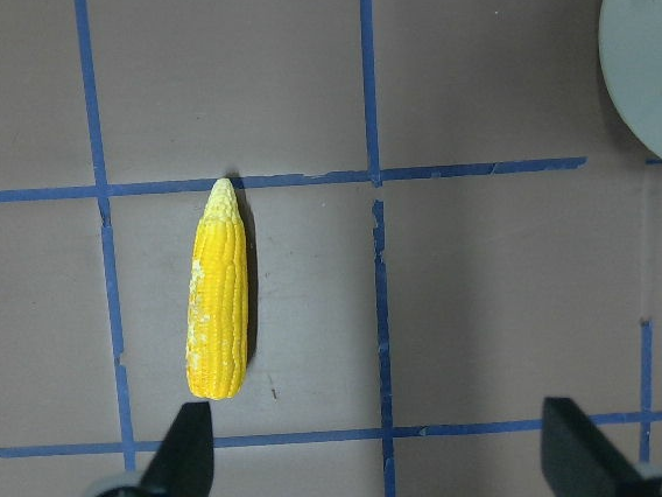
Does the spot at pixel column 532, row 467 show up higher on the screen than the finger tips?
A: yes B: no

B: no

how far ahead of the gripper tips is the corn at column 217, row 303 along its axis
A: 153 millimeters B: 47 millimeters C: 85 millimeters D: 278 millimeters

D: 278 millimeters

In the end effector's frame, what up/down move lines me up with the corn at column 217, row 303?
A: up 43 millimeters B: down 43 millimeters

B: down 43 millimeters

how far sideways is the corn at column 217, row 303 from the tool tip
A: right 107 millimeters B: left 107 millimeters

B: left 107 millimeters

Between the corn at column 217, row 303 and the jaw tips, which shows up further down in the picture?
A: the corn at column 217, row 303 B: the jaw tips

B: the jaw tips

